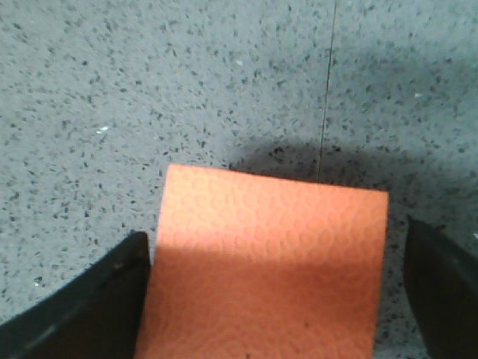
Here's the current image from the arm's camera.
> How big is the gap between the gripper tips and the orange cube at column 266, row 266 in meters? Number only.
0.008
